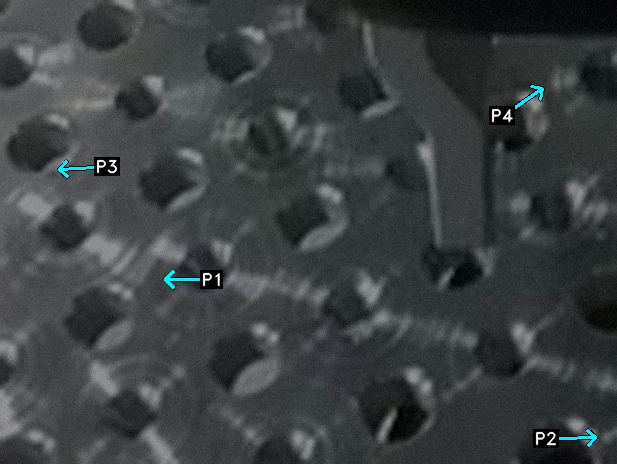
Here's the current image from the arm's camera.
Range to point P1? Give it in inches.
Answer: 7.4
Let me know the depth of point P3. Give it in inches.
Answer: 7.9
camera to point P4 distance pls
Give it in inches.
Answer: 7.4
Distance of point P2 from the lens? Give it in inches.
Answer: 6.5
